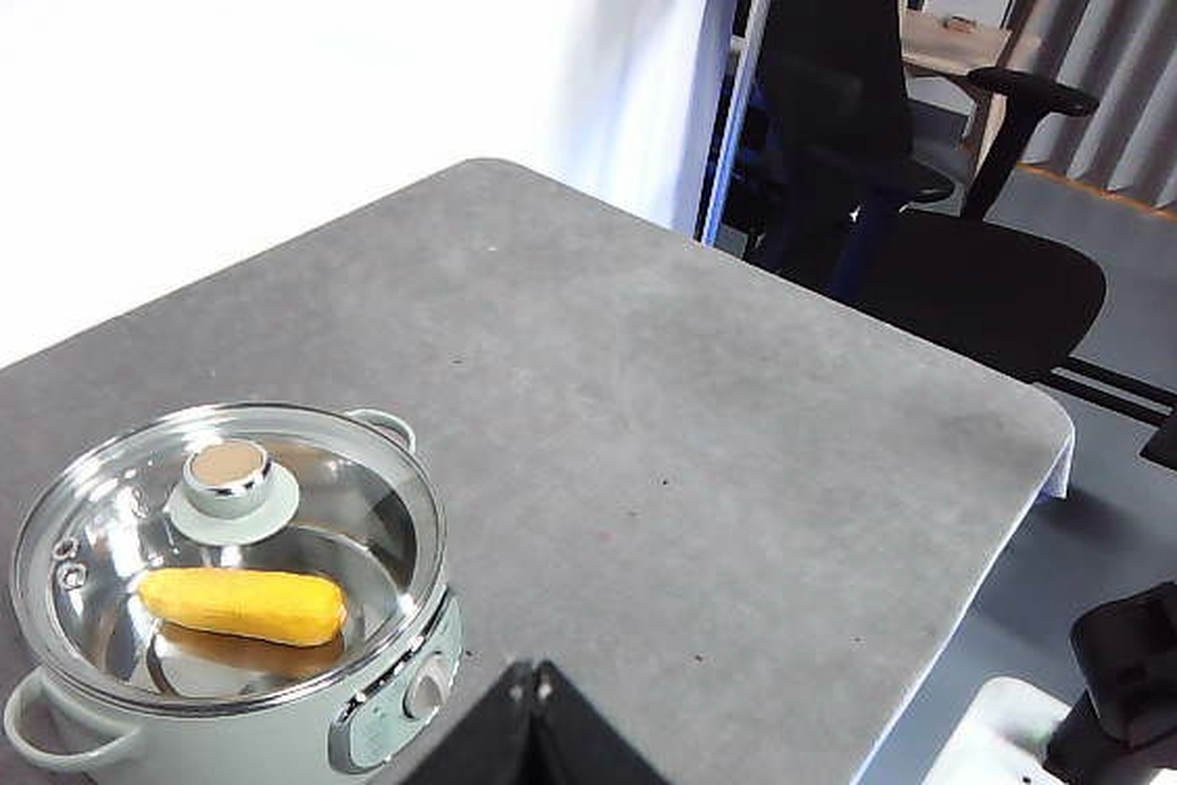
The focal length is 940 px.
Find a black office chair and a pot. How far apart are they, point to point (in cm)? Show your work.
Black office chair: pixel (954, 232), depth ≈ 185.1 cm
Pot: pixel (247, 721), depth ≈ 47.5 cm
Gap across the image ≈ 115.5 cm
Depth gap = 185.1 − 47.5 = 137.6 cm
Total distance = √(gap across the image² + depth gap²) = √(115.5² + 137.6²) = 179.6 cm
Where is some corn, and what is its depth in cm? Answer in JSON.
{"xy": [241, 606], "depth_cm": 59.3}
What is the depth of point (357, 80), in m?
1.031
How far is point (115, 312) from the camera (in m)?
0.935
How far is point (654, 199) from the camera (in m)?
1.684
